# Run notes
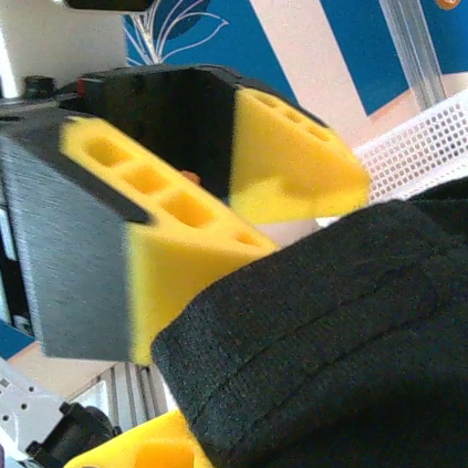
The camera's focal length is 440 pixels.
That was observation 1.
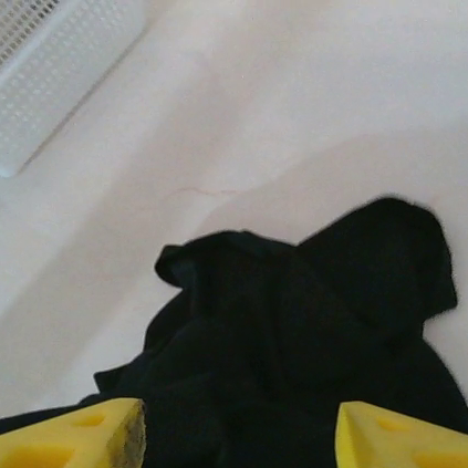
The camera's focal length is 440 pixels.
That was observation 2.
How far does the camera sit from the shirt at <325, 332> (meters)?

0.276

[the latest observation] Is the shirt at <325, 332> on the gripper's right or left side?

right

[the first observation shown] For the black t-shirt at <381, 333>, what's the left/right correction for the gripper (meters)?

0.019 to the right

